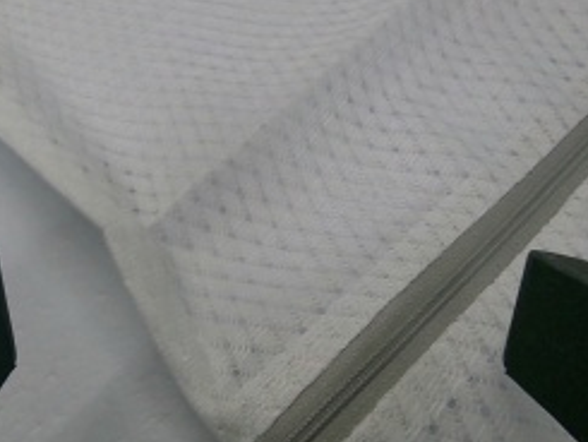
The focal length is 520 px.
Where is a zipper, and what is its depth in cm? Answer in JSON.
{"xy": [370, 366], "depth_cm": 12.1}
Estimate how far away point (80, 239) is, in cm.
14.4
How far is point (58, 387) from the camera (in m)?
0.127
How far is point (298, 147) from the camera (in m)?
0.150
